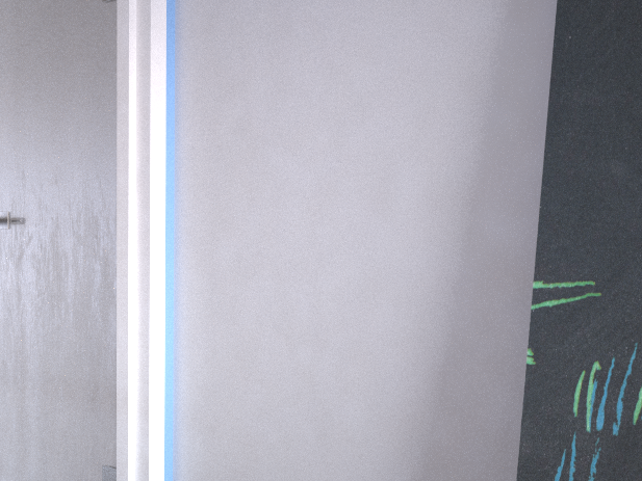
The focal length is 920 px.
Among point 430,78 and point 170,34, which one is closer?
point 430,78

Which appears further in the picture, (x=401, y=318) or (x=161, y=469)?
(x=161, y=469)

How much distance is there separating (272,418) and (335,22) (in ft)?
3.30

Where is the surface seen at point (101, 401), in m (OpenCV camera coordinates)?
(-0.67, 0.49, 2.76)

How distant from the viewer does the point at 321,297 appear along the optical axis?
227 centimetres

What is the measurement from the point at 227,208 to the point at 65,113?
2.43ft

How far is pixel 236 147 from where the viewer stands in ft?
8.22

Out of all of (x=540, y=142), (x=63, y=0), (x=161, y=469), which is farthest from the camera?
(x=63, y=0)

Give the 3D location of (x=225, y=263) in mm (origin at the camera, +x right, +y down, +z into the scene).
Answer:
(-264, 63, 2534)

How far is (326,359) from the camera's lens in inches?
88.7

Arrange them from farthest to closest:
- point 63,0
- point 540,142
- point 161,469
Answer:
1. point 63,0
2. point 161,469
3. point 540,142

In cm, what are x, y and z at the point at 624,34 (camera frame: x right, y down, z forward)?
(51, -34, 164)

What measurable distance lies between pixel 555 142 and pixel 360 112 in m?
0.60

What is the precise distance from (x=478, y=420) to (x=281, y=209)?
30.2 inches

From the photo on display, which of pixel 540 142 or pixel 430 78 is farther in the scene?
pixel 430 78

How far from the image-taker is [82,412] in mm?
2827

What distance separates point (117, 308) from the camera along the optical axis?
106 inches

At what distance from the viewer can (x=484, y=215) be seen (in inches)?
76.4

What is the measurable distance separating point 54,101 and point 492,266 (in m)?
1.66

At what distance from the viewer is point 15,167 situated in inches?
122

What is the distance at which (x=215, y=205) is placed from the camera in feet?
8.42

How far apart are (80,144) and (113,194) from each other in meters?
0.24

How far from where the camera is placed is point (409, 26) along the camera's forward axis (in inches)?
82.4
